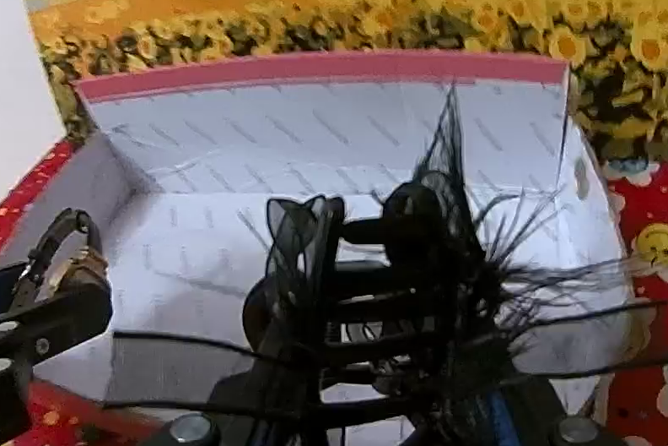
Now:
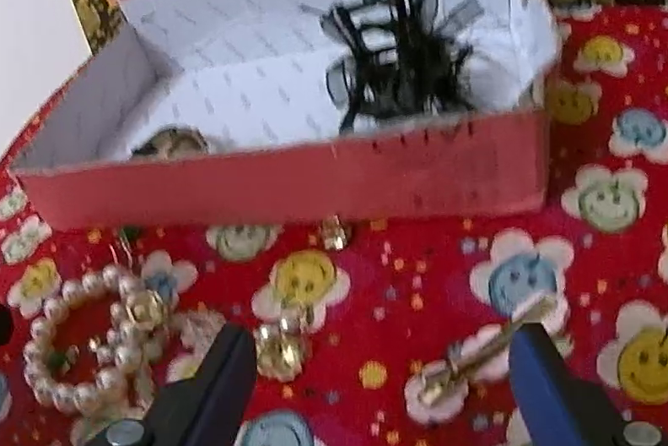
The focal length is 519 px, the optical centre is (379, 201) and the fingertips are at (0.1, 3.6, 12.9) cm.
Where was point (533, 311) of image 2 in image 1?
out of view
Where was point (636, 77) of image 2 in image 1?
out of view
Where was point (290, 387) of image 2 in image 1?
out of view
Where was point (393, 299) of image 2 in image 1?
out of view
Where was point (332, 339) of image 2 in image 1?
out of view
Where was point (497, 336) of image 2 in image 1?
out of view
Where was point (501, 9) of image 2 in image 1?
[548, 180]
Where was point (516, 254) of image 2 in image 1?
out of view
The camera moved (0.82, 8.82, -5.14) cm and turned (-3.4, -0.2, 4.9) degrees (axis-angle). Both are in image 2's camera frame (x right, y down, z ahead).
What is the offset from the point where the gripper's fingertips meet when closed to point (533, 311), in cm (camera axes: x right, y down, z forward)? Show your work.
Same point in image 1: out of view, so can't triangulate
Depth ≈ 17.3 cm
Right of the camera ≈ 5.4 cm
Down from the camera ≈ 3.8 cm
From the fingertips = (right, down, depth) - fingertips = (5.4, 3.8, 17.3) - (0.1, 3.6, 12.9) = (5.3, 0.2, 4.4) cm
Would closing now pinch that exact spot? no
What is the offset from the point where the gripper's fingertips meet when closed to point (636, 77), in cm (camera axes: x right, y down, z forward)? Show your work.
Same point in image 1: out of view, so can't triangulate
Depth ≈ 26.8 cm
Right of the camera ≈ 14.9 cm
Down from the camera ≈ -7.2 cm
From the fingertips = (right, down, depth) - fingertips = (14.9, -7.2, 26.8) - (0.1, 3.6, 12.9) = (14.8, -10.8, 13.9) cm
Would closing now pinch that exact spot? no
